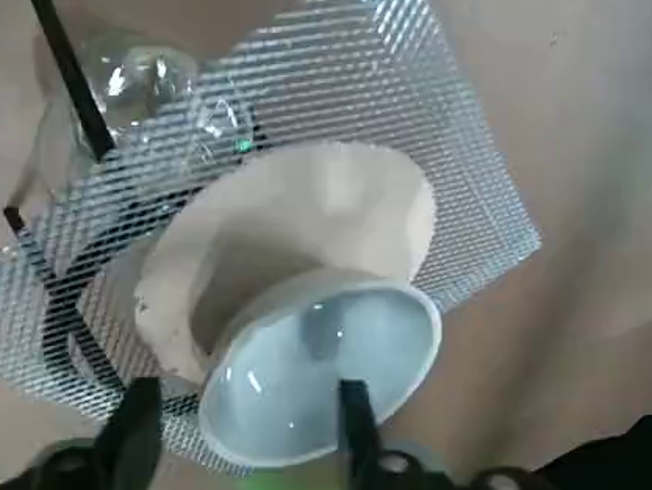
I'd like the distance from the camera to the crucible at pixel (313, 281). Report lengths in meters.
About 0.143 m
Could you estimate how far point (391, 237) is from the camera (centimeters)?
About 16.3 cm
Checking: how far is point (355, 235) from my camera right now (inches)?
About 6.1 in
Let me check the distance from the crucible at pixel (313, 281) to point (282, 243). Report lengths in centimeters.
About 1.2 cm
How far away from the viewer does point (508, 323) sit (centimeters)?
About 54.1 cm
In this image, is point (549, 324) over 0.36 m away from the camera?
Yes
